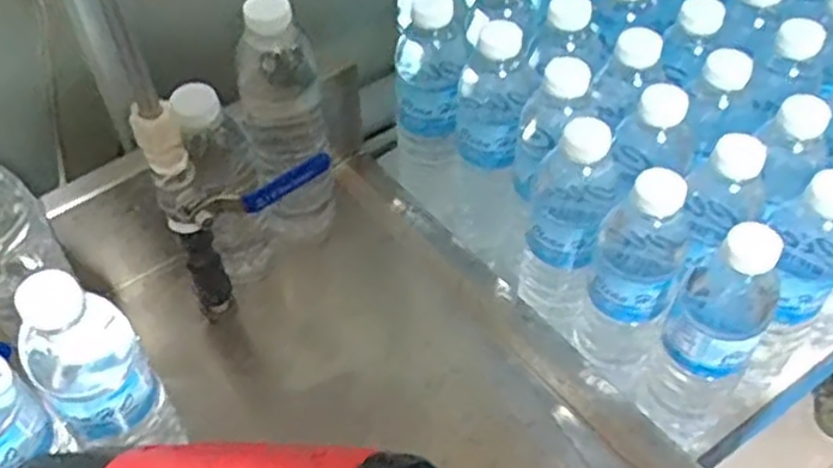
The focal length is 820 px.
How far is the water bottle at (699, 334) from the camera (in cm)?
55.7
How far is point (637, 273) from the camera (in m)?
0.530
